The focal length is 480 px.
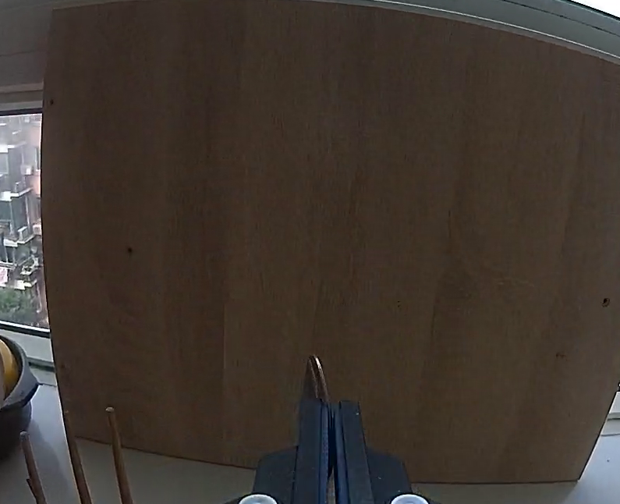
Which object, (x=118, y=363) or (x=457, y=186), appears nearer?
(x=457, y=186)

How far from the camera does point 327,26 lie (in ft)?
1.06

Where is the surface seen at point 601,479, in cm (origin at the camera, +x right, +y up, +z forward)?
(32.8, -25.0, 42.0)

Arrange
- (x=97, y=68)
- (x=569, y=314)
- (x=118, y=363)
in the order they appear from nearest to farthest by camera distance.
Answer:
(x=97, y=68) < (x=569, y=314) < (x=118, y=363)

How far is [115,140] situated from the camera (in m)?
0.35

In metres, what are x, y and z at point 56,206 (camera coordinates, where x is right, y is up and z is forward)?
(-0.220, 0.042, 0.374)

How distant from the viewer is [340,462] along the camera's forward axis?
93 mm

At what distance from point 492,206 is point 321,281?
146mm

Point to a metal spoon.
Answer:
(314, 370)

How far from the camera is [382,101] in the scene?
33.6 cm

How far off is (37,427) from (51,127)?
31.1cm

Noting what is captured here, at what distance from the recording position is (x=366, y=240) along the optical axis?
1.194ft

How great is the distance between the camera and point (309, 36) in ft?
1.07

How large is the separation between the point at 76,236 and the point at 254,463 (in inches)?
10.49

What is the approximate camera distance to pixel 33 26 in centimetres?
35.3

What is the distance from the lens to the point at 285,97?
339 millimetres

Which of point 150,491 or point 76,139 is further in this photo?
point 150,491

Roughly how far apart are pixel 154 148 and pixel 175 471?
29.5cm
